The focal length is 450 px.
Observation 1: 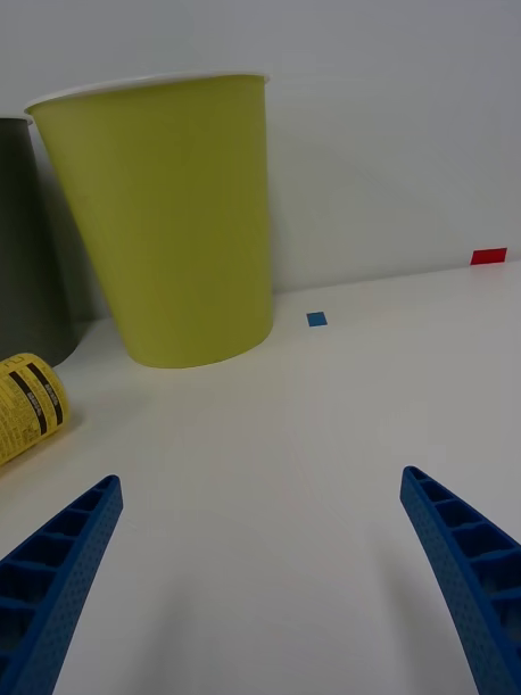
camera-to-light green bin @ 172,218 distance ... 35.3 cm.
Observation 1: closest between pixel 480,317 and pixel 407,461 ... Pixel 407,461.
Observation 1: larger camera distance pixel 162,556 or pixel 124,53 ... Pixel 124,53.
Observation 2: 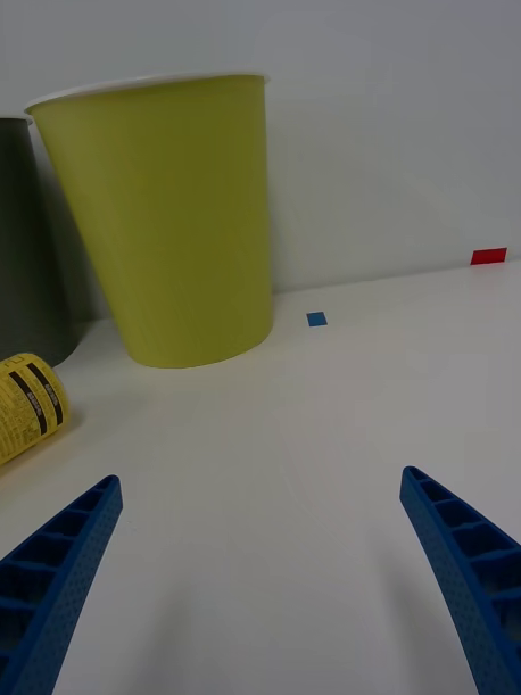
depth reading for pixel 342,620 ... 18.3 cm.
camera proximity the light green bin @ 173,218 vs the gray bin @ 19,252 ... The light green bin.
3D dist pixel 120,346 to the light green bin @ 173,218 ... 19.0 cm.
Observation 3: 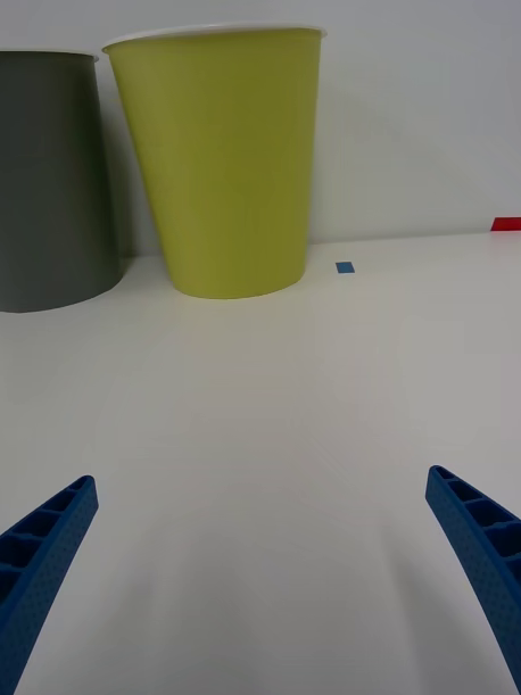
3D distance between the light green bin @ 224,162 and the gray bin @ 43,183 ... 17.7 cm.
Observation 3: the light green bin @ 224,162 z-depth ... 39.3 cm.
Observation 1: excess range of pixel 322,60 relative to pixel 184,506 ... 20.9 cm.
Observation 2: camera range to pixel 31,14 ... 43.4 cm.
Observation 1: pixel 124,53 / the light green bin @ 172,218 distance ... 22.7 cm.
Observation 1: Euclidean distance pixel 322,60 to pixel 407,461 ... 41.7 cm.
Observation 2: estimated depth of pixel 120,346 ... 49.0 cm.
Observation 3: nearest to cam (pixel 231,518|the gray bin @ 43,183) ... Pixel 231,518.
